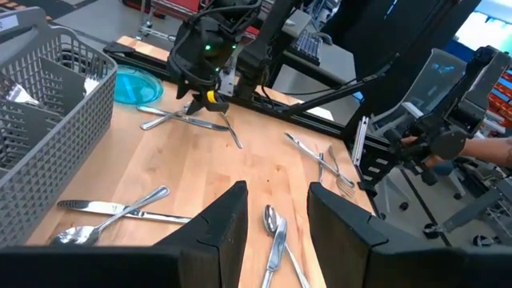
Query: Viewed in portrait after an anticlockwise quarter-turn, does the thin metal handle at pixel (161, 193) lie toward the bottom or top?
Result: bottom
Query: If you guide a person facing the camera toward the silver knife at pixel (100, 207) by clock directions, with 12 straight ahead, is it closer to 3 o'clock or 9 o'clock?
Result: 3 o'clock
